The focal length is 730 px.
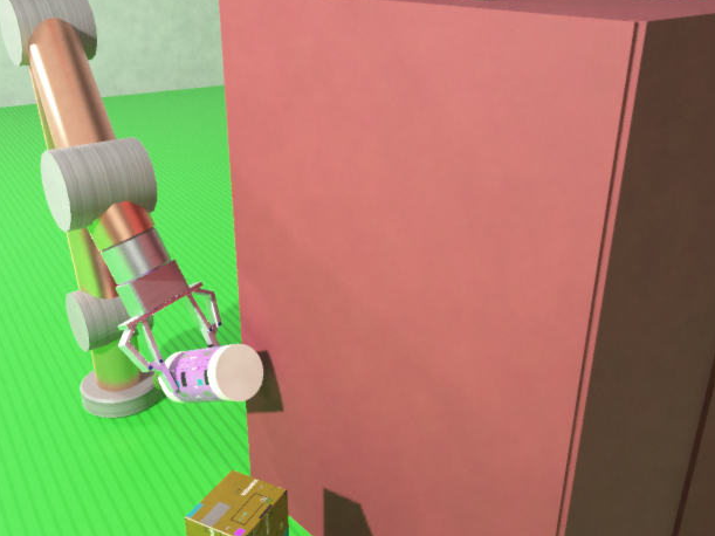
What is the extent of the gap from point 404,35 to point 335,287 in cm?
26.4

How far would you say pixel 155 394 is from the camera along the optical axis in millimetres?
1162

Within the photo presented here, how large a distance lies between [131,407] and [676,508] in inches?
30.57

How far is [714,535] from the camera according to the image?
813 mm

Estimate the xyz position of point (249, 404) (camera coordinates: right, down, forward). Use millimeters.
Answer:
(-139, 176, 941)

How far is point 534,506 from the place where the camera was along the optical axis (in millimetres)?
602

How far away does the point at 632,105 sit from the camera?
1.471 ft

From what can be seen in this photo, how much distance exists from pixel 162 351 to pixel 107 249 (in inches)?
20.28

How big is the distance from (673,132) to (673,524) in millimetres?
494

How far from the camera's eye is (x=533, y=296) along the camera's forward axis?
543 mm

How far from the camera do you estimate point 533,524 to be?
2.000ft

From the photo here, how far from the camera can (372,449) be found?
0.758 metres

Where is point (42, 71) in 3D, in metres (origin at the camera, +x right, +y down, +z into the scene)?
(-0.396, -0.246, 0.916)

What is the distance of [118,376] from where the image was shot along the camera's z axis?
1.128 meters

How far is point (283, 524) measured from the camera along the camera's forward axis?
28.93 inches

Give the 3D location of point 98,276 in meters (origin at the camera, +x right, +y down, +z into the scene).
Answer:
(-0.379, 0.013, 1.069)
